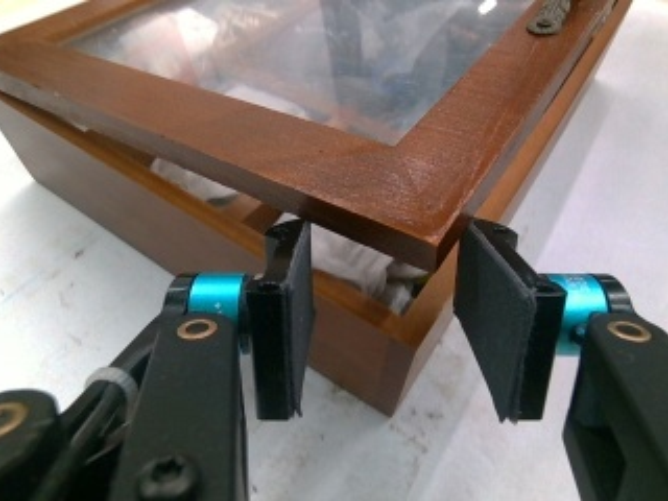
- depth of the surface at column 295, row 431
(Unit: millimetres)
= 146
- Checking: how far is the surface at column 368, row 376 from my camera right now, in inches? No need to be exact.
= 5
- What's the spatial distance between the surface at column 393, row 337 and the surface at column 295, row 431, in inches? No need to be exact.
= 2
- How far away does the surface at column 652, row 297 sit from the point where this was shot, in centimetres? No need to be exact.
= 18
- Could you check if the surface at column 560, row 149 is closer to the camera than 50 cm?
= Yes.
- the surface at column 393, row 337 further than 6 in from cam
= No.
